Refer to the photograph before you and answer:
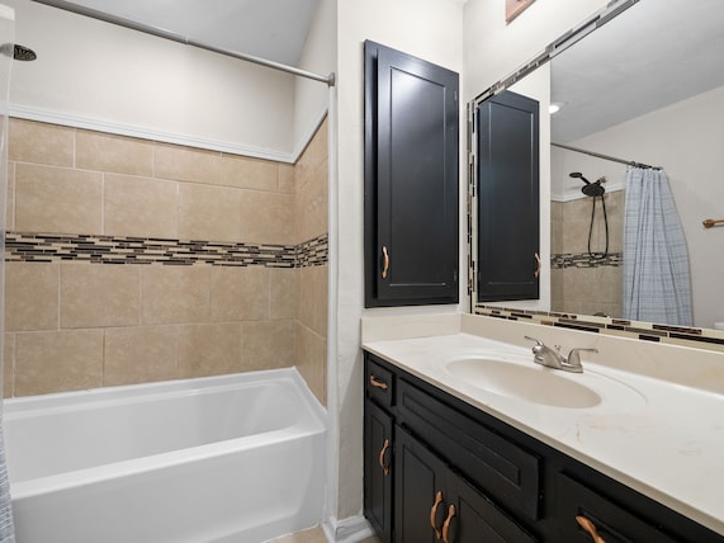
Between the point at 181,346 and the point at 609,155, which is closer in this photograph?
the point at 609,155

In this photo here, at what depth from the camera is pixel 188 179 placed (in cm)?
197

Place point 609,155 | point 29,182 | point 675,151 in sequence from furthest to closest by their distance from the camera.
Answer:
point 29,182
point 609,155
point 675,151

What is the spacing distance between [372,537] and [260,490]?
51 cm

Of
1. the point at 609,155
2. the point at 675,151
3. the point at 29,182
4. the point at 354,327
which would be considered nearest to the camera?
the point at 675,151

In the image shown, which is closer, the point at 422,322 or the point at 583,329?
the point at 583,329

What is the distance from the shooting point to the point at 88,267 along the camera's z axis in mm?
1766

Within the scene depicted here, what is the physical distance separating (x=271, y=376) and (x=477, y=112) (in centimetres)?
193

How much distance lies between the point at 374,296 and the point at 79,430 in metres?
1.68

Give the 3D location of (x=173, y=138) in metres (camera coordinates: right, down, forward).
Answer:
(-1.10, -0.77, 1.93)

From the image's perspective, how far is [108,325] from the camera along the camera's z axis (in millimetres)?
1803

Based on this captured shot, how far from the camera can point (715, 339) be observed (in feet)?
2.60

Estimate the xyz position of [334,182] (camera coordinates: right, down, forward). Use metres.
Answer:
(-0.11, -0.37, 1.35)

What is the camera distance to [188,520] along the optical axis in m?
1.25

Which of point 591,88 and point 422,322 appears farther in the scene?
point 422,322

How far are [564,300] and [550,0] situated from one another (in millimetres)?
1120

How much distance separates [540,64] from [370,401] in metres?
1.49

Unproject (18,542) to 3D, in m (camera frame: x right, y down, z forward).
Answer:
(-1.09, 0.86, 1.07)

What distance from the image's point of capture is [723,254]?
79cm

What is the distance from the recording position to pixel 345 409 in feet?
4.49

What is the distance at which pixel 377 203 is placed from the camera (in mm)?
1361

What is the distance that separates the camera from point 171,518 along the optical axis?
4.02 feet

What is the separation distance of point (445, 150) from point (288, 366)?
1649 mm
